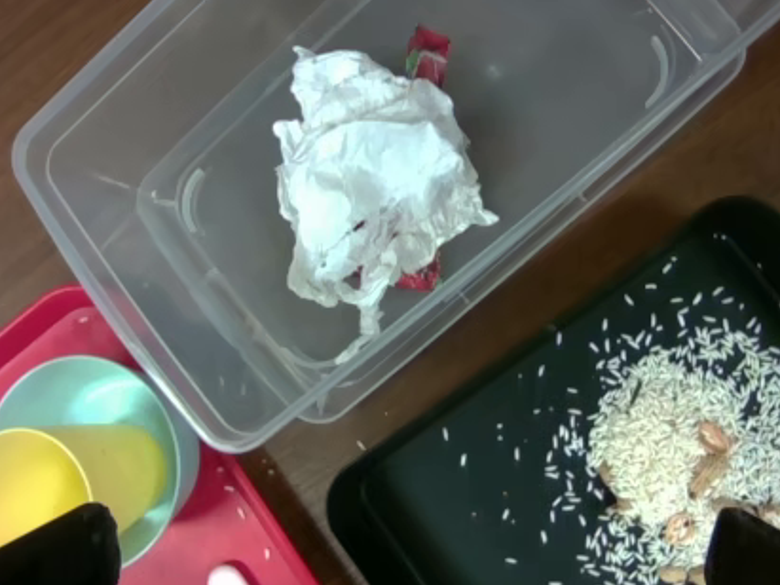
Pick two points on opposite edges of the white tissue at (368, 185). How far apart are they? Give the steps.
Real size ≈ 9.9 cm
Endpoints: (285, 218), (463, 150)
Size in the image = √((463 - 285)² + (218 - 150)²) = 191 px
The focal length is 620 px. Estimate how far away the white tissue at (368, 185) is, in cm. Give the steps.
Distance = focal length · real size / size in the image = 620 · 9.9 / 191 = 32.1 cm
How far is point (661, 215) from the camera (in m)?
0.338
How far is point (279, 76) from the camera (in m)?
0.366
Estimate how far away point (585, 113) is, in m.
0.343
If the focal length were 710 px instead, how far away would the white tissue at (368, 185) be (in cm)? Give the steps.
Distance = focal length · real size / size in the image = 710 · 9.9 / 191 = 36.8 cm
